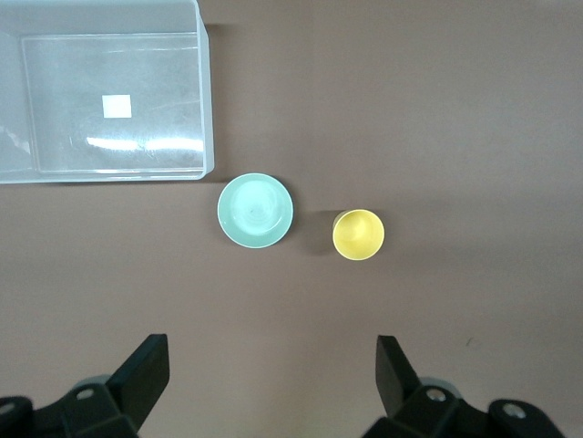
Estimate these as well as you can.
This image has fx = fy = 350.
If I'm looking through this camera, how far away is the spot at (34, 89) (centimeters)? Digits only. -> 56.3
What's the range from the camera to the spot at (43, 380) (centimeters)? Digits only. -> 63.8
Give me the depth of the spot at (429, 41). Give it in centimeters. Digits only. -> 55.9
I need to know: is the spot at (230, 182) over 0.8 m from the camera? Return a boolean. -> false
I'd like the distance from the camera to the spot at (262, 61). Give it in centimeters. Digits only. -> 56.2
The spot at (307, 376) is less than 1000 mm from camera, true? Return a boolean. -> true
